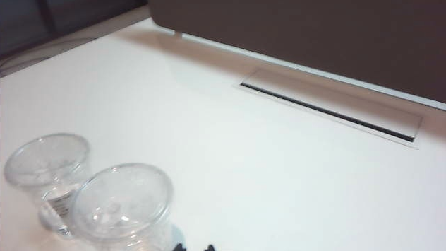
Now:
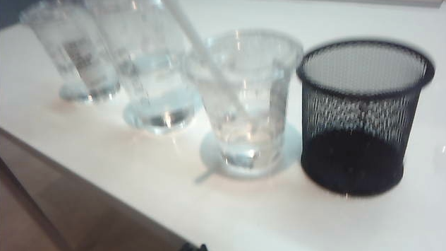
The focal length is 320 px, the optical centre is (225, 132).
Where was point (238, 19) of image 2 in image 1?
[223, 121]
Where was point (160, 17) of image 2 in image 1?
[151, 234]
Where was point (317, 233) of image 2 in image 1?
out of view
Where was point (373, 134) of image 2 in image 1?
out of view
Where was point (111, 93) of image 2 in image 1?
hidden
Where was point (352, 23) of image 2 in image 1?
[329, 152]
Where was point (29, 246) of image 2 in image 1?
out of view
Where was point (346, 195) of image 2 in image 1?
out of view
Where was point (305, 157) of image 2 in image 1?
out of view
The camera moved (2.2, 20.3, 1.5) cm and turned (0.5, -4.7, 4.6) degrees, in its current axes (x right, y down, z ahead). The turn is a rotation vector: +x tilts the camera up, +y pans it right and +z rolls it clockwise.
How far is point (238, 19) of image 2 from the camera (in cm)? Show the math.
Same point in image 1: (223, 121)
Lens distortion: small
Corrected for the turn = (223, 121) rotated by (-0.5, 4.7, -4.6) degrees = (248, 123)
Parallax in y = 123 − 19 = 104 px
Pixels from centre = 123 − 132 = -9 px
Depth = (focal length × move down − pixels from centre × move ahead) ÷ parallax = (320 × 20.3 − (-9) × 1.5) ÷ 104 = (6496 − (-13.5)) ÷ 104 = 6509.5 ÷ 104 = 62.6 cm
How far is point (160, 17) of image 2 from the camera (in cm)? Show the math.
Same point in image 1: (151, 234)
Lens distortion: small
Corrected for the turn = (151, 234) rotated by (-0.5, 4.7, -4.6) degrees = (186, 240)
Parallax in y = 240 − 17 = 223 px
Pixels from centre = 240 − 132 = 108 px
Depth = (focal length × move down − pixels from centre × move ahead) ÷ parallax = (320 × 20.3 − 108 × 1.5) ÷ 223 = (6496 − 162) ÷ 223 = 6334 ÷ 223 = 28.4 cm
